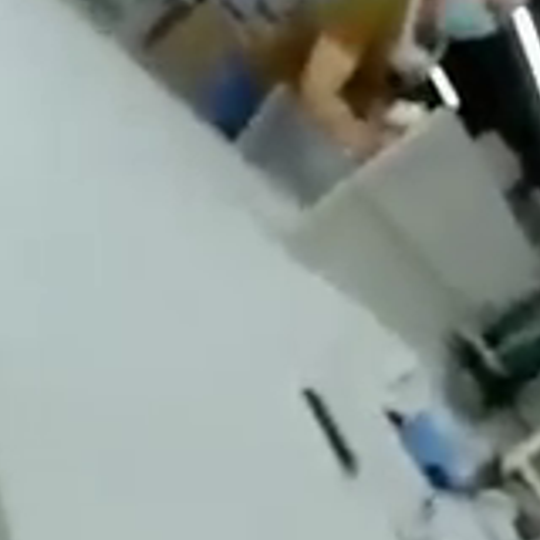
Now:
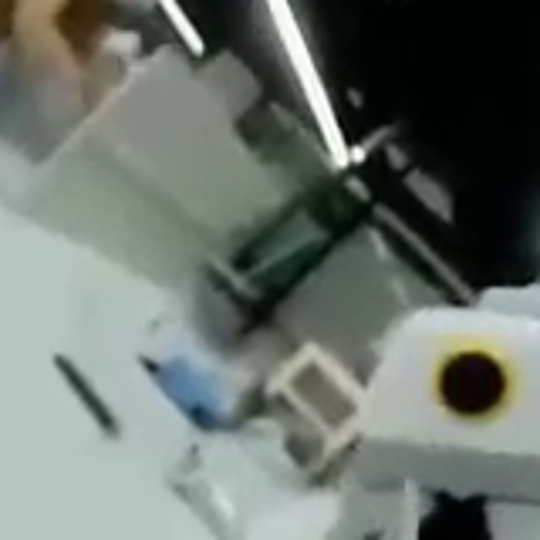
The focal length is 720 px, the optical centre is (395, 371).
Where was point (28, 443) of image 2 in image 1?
[265, 464]
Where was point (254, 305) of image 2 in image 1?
[498, 381]
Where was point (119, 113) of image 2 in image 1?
[391, 171]
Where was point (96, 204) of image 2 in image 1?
[359, 254]
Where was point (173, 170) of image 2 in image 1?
[439, 234]
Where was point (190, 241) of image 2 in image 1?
[443, 307]
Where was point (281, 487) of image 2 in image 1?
out of view
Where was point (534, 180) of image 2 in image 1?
out of view
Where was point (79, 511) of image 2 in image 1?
[304, 539]
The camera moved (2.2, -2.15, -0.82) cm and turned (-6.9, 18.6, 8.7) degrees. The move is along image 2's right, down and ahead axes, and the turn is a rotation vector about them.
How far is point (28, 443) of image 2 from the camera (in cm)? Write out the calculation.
Match in image 1: (265, 464)
Lens distortion: too large to triangulate
Estimated depth: about 55.3 cm
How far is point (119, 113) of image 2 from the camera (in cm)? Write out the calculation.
Match in image 1: (391, 171)
Lens distortion: too large to triangulate
Estimated depth: about 109.0 cm
